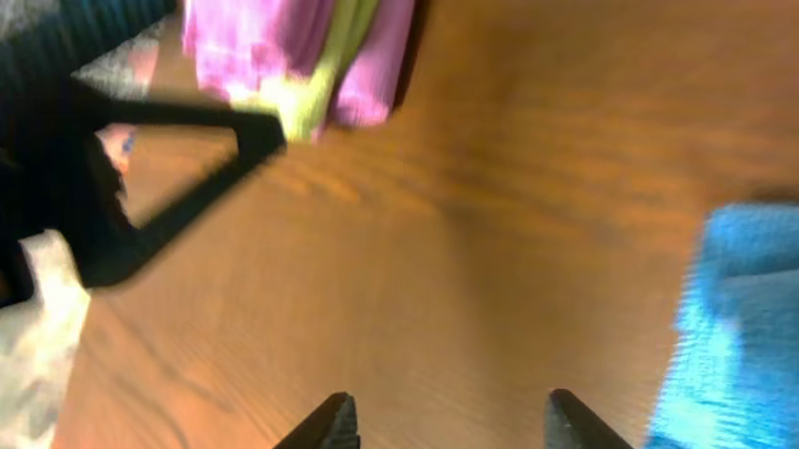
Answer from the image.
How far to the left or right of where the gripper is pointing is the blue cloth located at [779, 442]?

Probably 3.7 inches right.

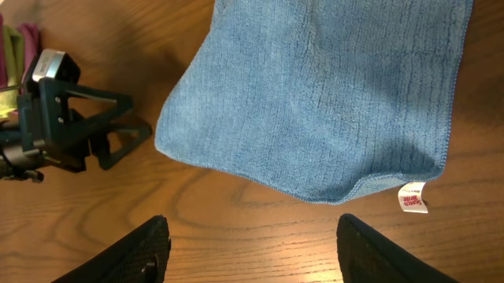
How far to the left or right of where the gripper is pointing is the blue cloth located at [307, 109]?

Probably 2.2 inches right.

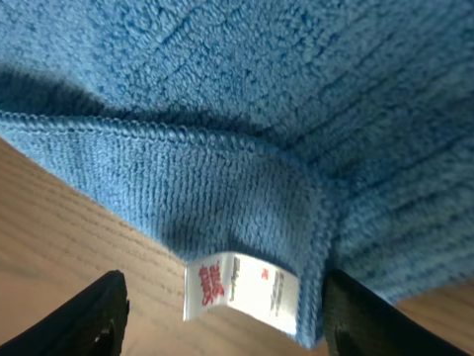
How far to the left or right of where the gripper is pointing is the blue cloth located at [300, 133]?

Probably 0.9 inches right.

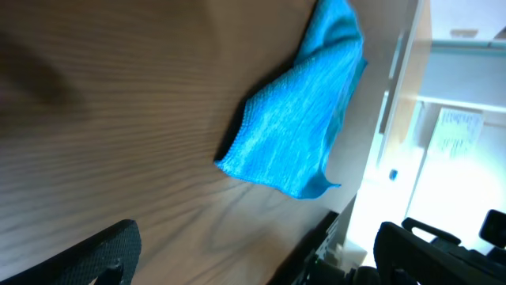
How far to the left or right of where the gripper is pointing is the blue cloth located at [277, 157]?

Probably 1.0 inches right.

